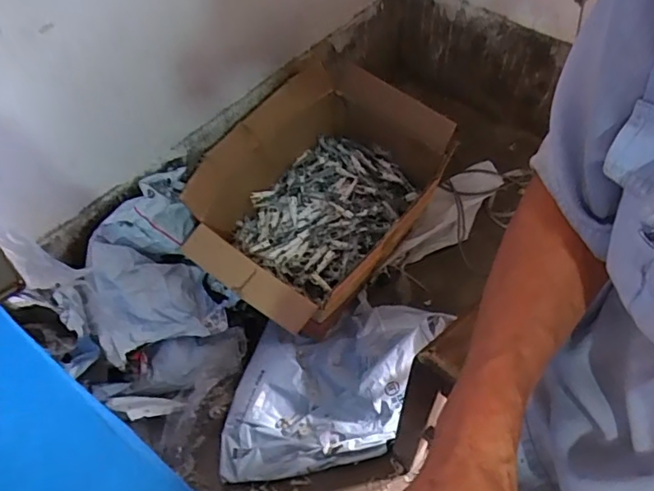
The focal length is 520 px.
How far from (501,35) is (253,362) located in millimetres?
912

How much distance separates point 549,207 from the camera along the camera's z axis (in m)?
0.352

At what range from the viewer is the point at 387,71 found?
132.7cm

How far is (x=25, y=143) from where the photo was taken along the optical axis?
80.6 centimetres

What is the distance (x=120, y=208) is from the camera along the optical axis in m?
0.907

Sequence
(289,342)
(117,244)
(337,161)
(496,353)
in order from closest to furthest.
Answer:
(496,353)
(117,244)
(289,342)
(337,161)

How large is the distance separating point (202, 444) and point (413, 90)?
3.194ft

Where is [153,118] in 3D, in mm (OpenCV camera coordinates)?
(-334, -246, 1028)

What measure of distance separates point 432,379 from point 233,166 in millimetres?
580

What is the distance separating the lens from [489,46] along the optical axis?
1.205m

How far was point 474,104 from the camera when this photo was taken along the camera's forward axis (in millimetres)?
1265

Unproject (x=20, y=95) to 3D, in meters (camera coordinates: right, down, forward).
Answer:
(-0.428, -0.210, 0.759)

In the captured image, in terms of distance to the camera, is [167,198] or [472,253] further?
[472,253]

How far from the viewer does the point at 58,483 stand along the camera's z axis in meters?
0.339

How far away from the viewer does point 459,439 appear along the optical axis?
304mm

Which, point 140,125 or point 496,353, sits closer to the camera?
point 496,353

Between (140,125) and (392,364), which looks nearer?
(392,364)

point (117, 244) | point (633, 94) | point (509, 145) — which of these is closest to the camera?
point (633, 94)

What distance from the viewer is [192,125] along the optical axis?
1091mm

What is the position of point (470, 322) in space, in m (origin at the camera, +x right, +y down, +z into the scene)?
(0.175, 0.094, 0.625)

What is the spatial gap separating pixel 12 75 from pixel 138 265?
34.2 cm

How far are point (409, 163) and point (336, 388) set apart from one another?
0.499 meters

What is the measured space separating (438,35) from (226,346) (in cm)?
89.7
